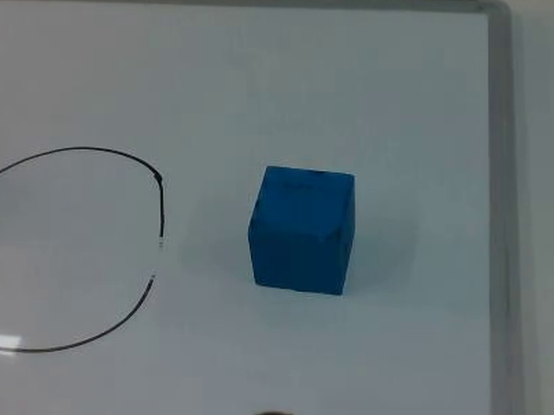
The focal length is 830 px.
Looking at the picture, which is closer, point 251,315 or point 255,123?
point 251,315

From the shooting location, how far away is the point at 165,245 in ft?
1.635

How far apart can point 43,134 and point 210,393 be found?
24.1 centimetres

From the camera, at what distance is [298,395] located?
1.378 ft

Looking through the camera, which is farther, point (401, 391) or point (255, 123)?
point (255, 123)

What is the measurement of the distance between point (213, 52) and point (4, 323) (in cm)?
25.5

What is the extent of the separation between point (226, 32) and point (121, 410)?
31.8cm

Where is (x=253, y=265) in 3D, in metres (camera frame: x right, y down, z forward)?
(-0.013, 0.031, 0.455)

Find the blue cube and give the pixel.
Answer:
(302, 232)

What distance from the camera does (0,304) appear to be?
48.1 centimetres

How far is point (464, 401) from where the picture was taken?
40.7 cm

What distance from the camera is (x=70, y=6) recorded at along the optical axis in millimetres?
680

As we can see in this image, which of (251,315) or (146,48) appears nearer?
(251,315)

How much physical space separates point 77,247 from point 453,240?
0.221 m

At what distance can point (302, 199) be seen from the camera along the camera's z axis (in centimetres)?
44.1

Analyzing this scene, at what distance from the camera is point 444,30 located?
24.23 inches

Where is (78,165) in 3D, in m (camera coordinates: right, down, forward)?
(-0.127, -0.027, 0.553)

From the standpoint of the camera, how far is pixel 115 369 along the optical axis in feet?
1.454
